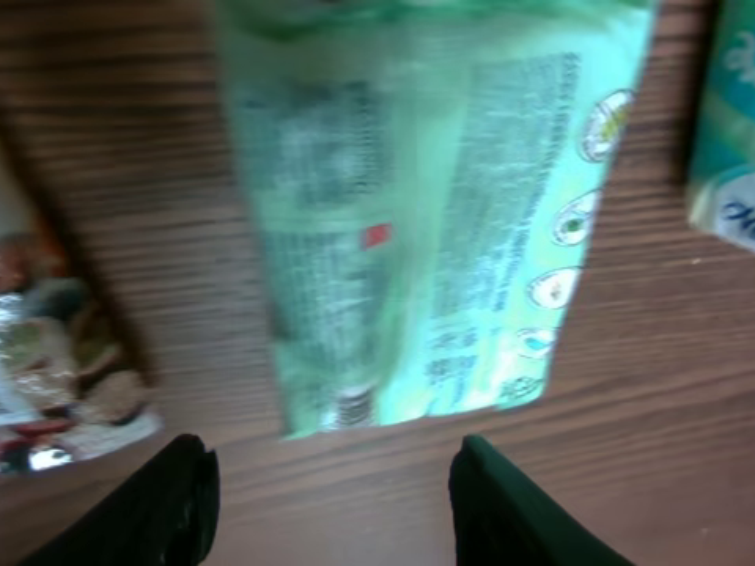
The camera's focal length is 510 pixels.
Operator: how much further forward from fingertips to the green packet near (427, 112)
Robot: 0.022 m
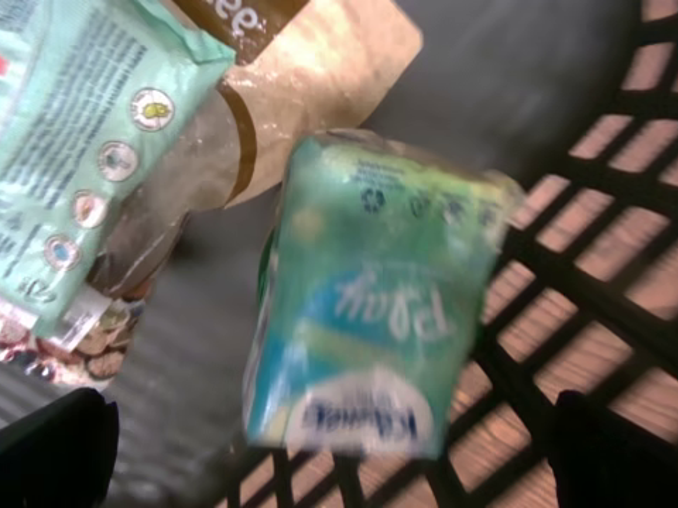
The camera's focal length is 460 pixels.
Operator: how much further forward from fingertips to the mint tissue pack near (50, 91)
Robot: 0.097 m
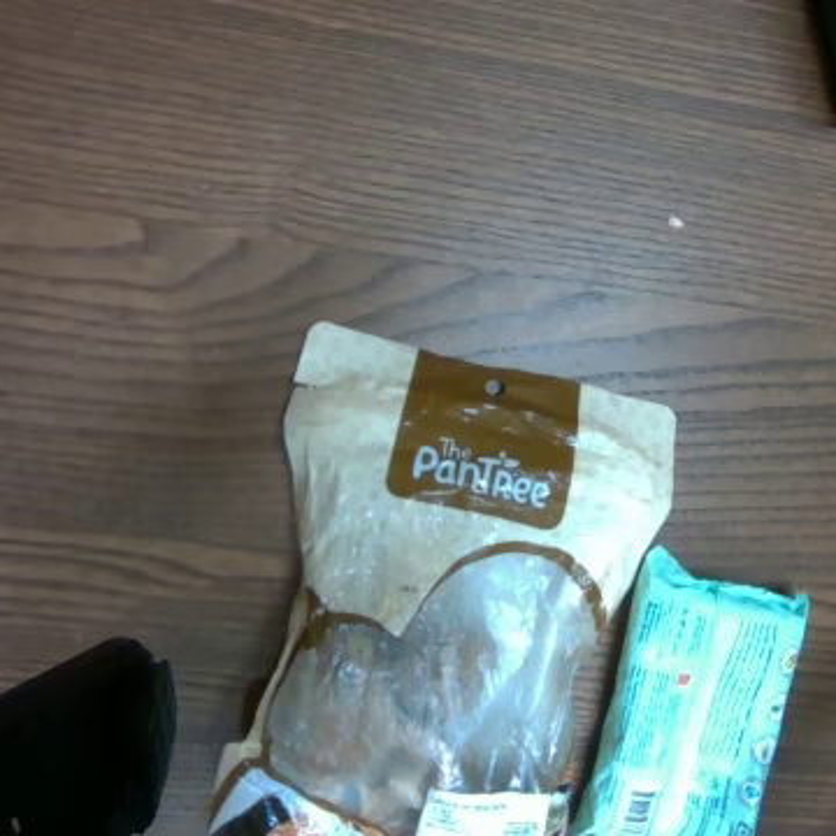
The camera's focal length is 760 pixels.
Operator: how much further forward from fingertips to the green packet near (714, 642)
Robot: 0.163 m
